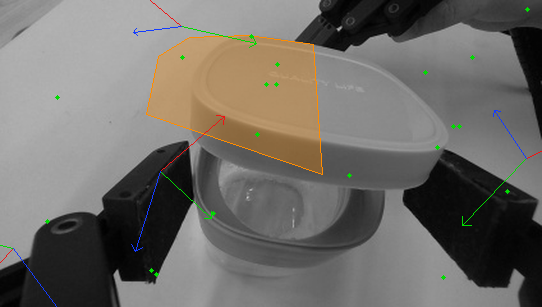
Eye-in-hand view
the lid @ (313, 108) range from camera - 3 inches.
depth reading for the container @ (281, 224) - 8 inches.
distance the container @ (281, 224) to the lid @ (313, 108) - 5 inches.
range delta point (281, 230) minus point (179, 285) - 1 inch.
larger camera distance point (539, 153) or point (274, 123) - Point (539, 153).
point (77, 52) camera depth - 10 inches.
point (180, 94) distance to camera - 10 inches.
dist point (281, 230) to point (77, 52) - 9 inches.
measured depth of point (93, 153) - 8 inches.
